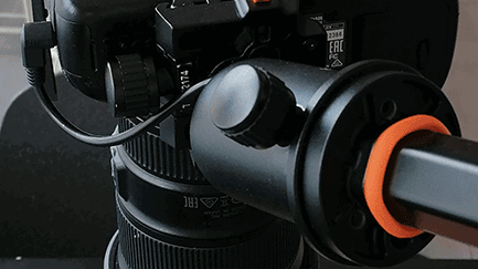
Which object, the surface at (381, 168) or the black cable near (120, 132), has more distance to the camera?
black cable near (120, 132)
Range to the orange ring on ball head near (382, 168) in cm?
40.1
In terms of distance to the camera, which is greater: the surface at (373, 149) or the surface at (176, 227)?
surface at (176, 227)
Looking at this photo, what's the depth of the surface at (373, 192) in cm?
40.4
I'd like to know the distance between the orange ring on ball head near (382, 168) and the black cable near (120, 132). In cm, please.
16.1
